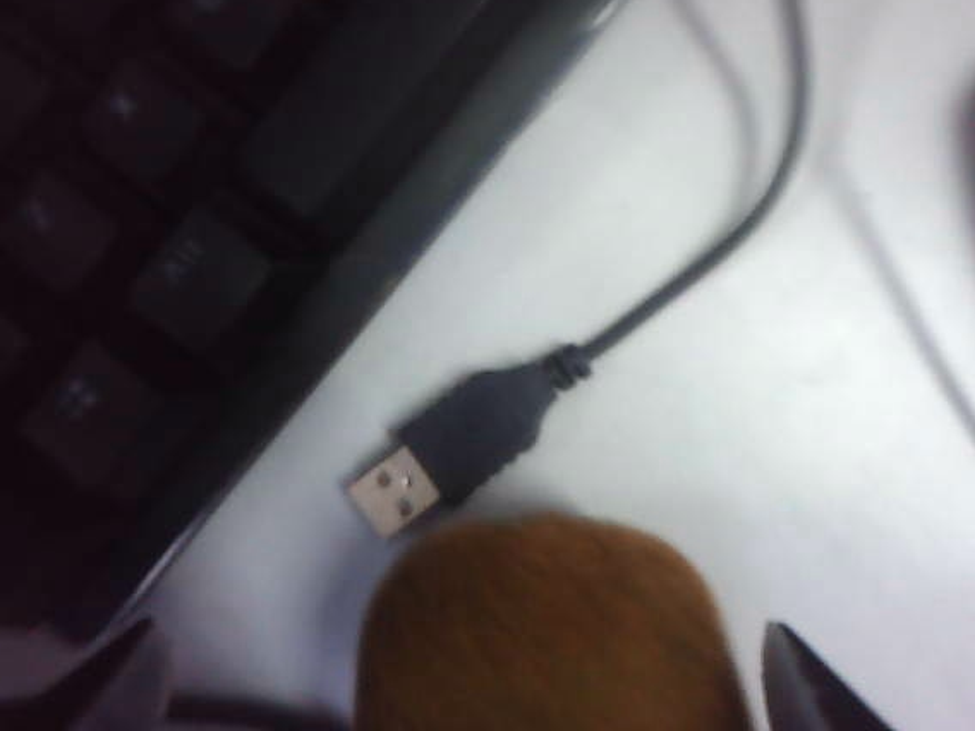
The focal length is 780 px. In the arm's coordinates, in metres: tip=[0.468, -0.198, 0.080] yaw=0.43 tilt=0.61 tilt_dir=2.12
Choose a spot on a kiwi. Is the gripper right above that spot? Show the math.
Kiwi: at (546, 630)
Going straight down, the gripper lands at: (474, 608)
Error right in the picture: about 0.010 m
Error up in the picture: about -0.001 m
Picture right, in the arm's axes = (cos(yaw), sin(yaw)) = (cos(0.43), sin(0.43)) = (0.909, 0.417)
Picture up, in the arm's axes = (-sin(yaw), cos(yaw)) = (-0.417, 0.909)
Move = error right * picture right + error up * picture up = 0.010 * (0.909, 0.417) + (-0.001) * (-0.417, 0.909) = (0.010, 0.003) m
New position = tip + move = (0.468, -0.198) + (0.010, 0.003) = (0.478, -0.195) m
Length of the move = sqrt(0.010^2 + 0.003^2) = 0.010 m
Lined up (within 0.02 m)? 0.010 < 0.02, so yes
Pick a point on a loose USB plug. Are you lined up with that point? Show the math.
Loose USB plug: at (436, 455)
Going straight down, the gripper lands at: (474, 608)
Error right in the picture: about -0.010 m
Error up in the picture: about 0.018 m
Picture right, in the arm's axes = (cos(yaw), sin(yaw)) = (cos(0.43), sin(0.43)) = (0.909, 0.417)
Picture up, in the arm's axes = (-sin(yaw), cos(yaw)) = (-0.417, 0.909)
Move = error right * picture right + error up * picture up = -0.010 * (0.909, 0.417) + 0.018 * (-0.417, 0.909) = (-0.017, 0.012) m
New position = tip + move = (0.468, -0.198) + (-0.017, 0.012) = (0.451, -0.186) m
Length of the move = sqrt((-0.017)^2 + 0.012^2) = 0.021 m
Lined up (within 0.02 m)? 0.021 >= 0.02, so no
